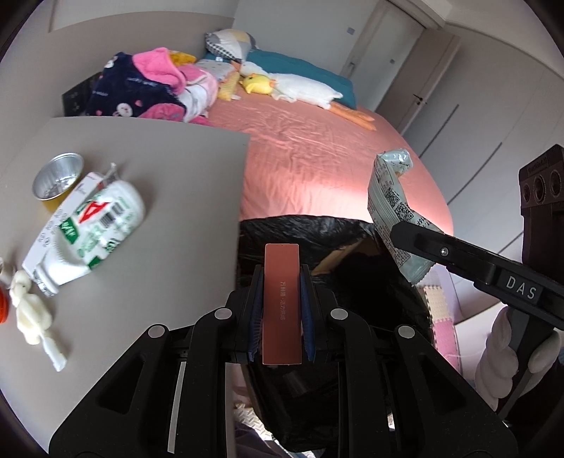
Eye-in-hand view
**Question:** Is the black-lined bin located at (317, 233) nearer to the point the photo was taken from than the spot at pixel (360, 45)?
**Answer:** yes

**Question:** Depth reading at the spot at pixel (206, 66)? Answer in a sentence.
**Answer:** Looking through the camera, the spot at pixel (206, 66) is about 1.083 m away.

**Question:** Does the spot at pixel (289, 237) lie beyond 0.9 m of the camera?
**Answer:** no

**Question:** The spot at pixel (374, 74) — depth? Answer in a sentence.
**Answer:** As far as I can tell, the spot at pixel (374, 74) is 3.188 m from the camera.

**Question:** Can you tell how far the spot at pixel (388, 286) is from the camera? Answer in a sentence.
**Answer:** The spot at pixel (388, 286) sits 0.423 m from the camera.

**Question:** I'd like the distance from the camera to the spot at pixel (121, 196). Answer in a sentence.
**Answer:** The distance from the camera to the spot at pixel (121, 196) is 0.165 m.

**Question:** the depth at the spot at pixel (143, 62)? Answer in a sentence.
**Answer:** The camera sees the spot at pixel (143, 62) at a depth of 0.346 m.

